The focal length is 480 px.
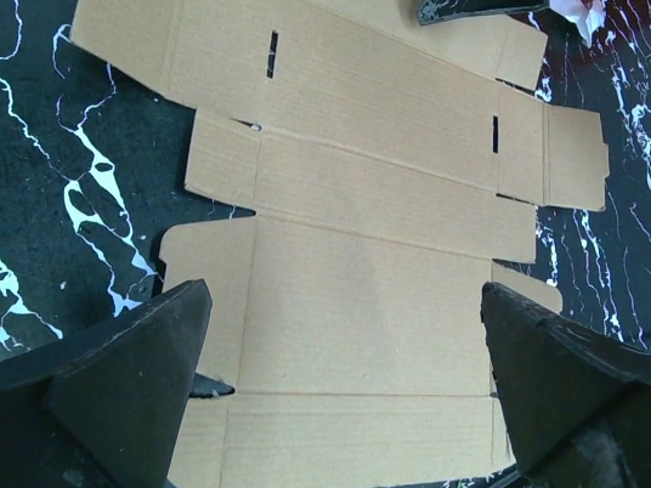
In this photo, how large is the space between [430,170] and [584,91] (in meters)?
0.204

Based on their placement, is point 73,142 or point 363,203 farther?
point 363,203

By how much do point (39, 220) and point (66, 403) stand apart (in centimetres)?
16.2

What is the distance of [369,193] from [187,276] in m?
0.117

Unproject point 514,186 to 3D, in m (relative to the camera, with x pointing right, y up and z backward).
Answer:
(0.141, 0.043, -0.346)

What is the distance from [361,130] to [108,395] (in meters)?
0.232

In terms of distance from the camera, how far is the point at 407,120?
1.015 ft

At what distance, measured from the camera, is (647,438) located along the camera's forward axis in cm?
6.6

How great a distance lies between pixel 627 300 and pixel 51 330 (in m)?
0.416

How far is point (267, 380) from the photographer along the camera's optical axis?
0.246m

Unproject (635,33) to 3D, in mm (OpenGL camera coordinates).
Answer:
(315, 214, -456)

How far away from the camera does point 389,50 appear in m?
0.311

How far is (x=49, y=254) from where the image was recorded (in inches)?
8.35

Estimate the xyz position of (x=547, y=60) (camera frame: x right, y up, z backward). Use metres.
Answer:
(0.188, 0.156, -0.385)

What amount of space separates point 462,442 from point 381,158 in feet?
0.606

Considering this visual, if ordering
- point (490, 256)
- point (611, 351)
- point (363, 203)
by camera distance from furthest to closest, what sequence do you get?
point (490, 256), point (363, 203), point (611, 351)

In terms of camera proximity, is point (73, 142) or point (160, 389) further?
point (73, 142)

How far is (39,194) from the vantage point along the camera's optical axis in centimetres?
21.3

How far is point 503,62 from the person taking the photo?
1.178 ft

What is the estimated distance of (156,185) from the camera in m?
0.235

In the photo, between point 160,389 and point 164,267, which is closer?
point 160,389

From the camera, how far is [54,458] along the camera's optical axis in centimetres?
7.5

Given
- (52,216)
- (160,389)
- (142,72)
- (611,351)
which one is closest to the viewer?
(611,351)
